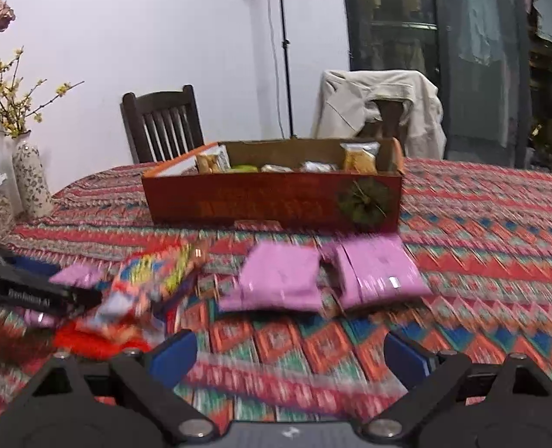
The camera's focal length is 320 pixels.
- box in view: yes
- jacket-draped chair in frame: yes
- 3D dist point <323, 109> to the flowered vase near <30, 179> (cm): 108.2
